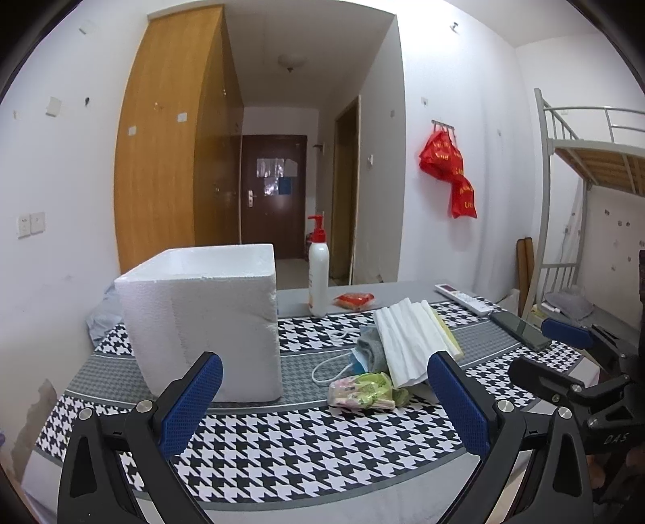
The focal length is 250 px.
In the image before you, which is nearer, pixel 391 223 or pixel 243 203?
pixel 391 223

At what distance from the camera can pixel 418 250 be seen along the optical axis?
61.16 inches

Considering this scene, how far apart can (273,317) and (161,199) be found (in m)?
1.417

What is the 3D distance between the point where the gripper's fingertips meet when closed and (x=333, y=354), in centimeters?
26.0

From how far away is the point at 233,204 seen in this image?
300.5cm

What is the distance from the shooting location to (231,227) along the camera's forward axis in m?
2.897

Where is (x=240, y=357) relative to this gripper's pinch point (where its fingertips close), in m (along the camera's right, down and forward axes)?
(-0.088, 0.047, 0.113)

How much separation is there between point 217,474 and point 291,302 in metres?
0.421

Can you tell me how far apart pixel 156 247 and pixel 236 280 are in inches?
56.39

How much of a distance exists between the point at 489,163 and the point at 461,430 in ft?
6.972

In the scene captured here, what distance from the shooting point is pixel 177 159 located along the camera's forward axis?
44.88 inches

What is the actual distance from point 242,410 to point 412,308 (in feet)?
0.854

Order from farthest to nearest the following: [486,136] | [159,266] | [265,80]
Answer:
[265,80]
[486,136]
[159,266]

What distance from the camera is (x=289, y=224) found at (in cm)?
390.2

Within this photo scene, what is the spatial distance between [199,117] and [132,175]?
21.39 inches

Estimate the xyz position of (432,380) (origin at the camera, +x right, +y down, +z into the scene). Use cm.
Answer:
(5.0, 4.6, 10.1)

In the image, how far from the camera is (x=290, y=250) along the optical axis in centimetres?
403.7

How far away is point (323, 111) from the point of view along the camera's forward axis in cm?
311.3

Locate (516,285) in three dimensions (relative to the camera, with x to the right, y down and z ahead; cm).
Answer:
(192.5, 5.6, 194.9)

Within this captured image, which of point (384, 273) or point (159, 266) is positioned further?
point (384, 273)

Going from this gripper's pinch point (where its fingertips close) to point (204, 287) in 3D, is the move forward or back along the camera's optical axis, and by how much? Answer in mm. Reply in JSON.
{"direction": "forward", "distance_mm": 82}

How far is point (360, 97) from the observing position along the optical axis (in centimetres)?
184.4

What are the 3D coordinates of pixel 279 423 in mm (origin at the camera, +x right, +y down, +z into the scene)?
(-50, 160, 241)

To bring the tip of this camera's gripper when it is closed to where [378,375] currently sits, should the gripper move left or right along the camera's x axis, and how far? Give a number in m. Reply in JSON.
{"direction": "right", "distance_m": 0.064}

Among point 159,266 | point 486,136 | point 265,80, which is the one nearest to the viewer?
point 159,266

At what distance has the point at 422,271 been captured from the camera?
161.0 centimetres
